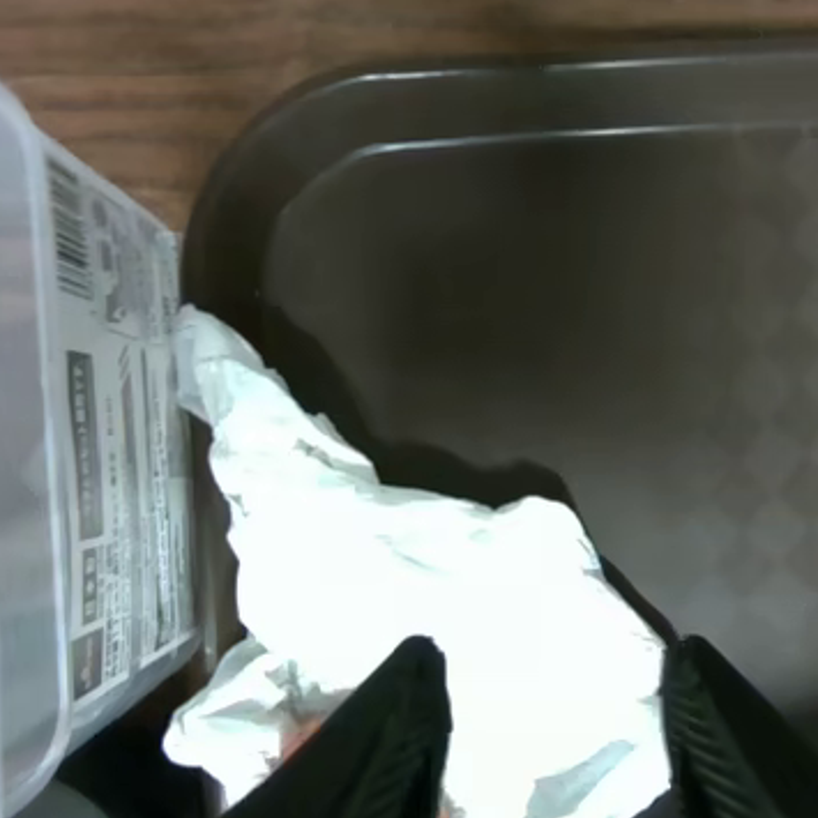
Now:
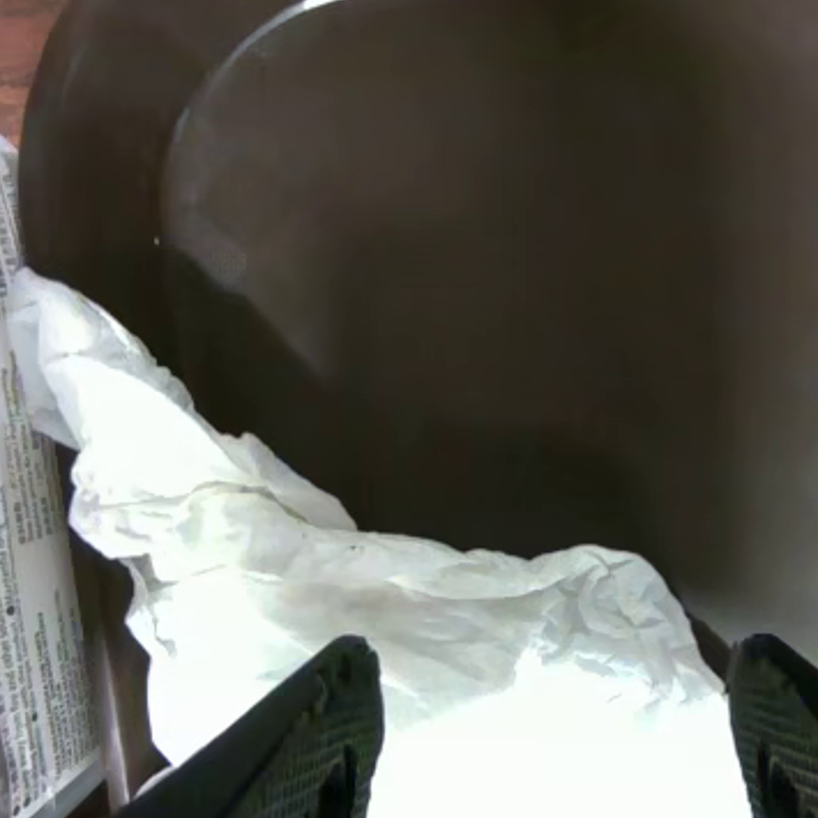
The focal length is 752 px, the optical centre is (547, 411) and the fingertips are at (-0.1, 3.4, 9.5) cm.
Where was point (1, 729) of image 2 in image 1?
[160, 588]
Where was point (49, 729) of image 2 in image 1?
[177, 601]
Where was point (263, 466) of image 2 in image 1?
[327, 436]
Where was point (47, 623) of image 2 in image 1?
[179, 532]
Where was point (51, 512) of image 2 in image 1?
[182, 461]
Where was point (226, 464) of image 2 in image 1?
[307, 433]
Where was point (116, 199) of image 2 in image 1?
[236, 265]
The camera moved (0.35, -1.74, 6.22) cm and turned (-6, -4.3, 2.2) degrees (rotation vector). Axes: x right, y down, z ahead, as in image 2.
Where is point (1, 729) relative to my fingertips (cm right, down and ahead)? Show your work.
In image 1: (160, 588)
Lens distortion: small
With the camera's turn undone = (160, 588) rotated by (6, 4.3, -2.2) degrees = (241, 515)
Parallax in x = 241 − 1 = 240 px
Pixels from centre = 241 − 547 = -306 px
Depth = (focal length × move right − pixels from centre × move ahead) / parallax = (752 × 0.35 − (-306) × 6.22) / 240 = (263.2 − (-1903.32)) / 240 = 2166.52 / 240 = 9.0 cm
Right of the camera = (x − centre x) × depth / focal length = (1 − 547) × 9.0 / 752 = -6.5 cm
Down from the camera = (y − centre y) × depth / focal length = (729 − 411) × 9.0 / 752 = 3.8 cm
From the fingertips = (right, down, depth) − fingertips = (-6.5, 3.8, 9.0) − (-0.1, 3.4, 9.5) = (-6.4, 0.4, -0.5) cm
Would closing now pinch that exact spot? no
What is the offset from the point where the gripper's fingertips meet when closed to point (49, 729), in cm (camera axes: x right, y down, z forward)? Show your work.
In image 1: (177, 601)
Lens distortion: small
With the camera's turn undone = (177, 601) rotated by (6, 4.3, -2.2) degrees = (257, 527)
Parallax in x = 257 − 49 = 208 px
Pixels from centre = 257 − 547 = -290 px
Depth = (focal length × move right − pixels from centre × move ahead) / parallax = (752 × 0.35 − (-290) × 6.22) / 208 = (263.2 − (-1803.8)) / 208 = 2067 / 208 = 9.9 cm
Right of the camera ≈ -6.7 cm
Down from the camera ≈ 4.3 cm
From the fingertips = (right, down, depth) − fingertips = (-6.7, 4.3, 9.9) − (-0.1, 3.4, 9.5) = (-6.6, 0.9, 0.4) cm
Would closing now pinch that exact spot? no
